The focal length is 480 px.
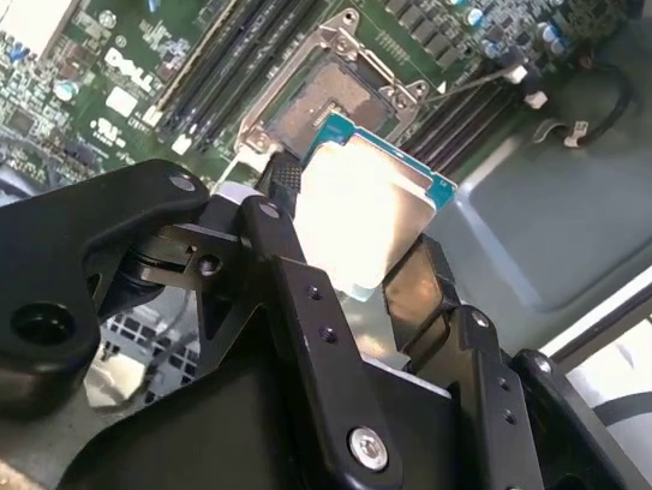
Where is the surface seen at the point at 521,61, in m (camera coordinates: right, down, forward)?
(0.107, -0.100, 0.254)

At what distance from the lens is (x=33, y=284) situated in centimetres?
6.4

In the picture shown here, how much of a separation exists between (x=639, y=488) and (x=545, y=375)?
0.029m

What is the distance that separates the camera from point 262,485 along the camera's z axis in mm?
60

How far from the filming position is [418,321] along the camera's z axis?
0.133m

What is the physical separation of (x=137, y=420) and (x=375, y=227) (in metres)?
0.098

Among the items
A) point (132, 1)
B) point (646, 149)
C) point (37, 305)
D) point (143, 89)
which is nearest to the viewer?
point (37, 305)

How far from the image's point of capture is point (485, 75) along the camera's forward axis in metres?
0.267

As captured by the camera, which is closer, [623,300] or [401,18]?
[623,300]

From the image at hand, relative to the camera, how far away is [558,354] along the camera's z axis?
0.588 ft

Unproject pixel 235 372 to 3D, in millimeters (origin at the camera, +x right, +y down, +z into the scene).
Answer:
(-14, 20, 74)

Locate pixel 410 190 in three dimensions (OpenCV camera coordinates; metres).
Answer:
(0.025, -0.016, 0.139)

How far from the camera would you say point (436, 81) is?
0.880ft

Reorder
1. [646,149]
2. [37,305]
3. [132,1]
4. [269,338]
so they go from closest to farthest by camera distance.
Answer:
[37,305] → [269,338] → [646,149] → [132,1]

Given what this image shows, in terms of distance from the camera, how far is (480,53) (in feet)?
0.860

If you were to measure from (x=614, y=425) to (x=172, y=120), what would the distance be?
1.107ft

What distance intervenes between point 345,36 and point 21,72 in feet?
0.567

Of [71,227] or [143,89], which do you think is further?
[143,89]

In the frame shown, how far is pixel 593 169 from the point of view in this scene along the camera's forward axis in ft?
0.744

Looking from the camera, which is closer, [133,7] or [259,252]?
[259,252]

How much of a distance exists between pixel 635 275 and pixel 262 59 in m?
0.203

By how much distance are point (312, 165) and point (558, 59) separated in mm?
207

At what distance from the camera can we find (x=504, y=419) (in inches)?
3.32
